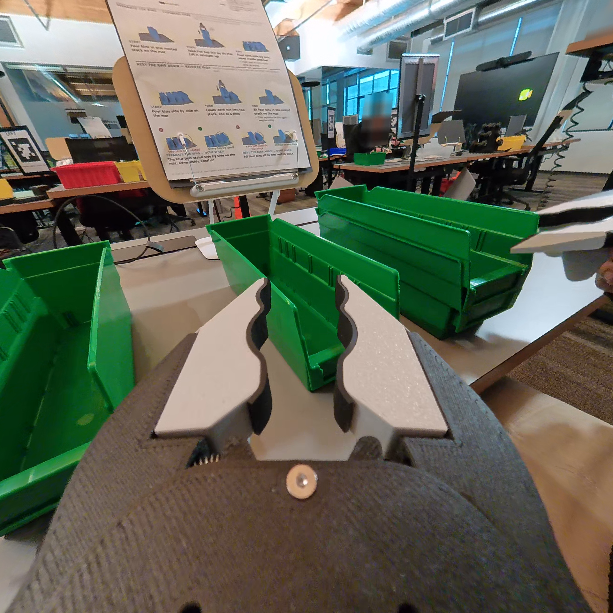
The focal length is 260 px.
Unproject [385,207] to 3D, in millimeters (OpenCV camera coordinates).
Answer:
(130, -164, 426)

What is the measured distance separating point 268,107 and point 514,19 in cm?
796.4

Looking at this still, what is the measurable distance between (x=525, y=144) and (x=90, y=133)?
5989mm

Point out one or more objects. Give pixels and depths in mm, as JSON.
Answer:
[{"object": "single bin", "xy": [66, 331], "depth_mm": 342}, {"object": "grey table", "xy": [517, 348], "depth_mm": 278}, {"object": "stand", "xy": [246, 183], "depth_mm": 485}]

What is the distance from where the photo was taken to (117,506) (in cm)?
5.0

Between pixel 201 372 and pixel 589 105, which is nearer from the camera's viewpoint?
pixel 201 372

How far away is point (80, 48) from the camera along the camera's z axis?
4.85 m

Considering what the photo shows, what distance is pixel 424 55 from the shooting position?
1.18m

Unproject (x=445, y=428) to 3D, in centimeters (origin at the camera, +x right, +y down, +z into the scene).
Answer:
(3.5, 3.0, 6.4)

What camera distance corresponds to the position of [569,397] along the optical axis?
1.03m

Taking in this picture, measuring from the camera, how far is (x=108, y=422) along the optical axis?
0.06 meters

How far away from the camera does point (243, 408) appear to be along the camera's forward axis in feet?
0.22

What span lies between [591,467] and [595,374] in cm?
133.6

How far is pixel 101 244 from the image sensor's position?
0.34 metres

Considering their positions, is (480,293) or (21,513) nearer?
(21,513)

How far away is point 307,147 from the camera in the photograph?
1.793ft

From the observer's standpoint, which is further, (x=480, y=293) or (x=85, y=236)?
(x=85, y=236)

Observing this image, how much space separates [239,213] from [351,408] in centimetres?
349.1
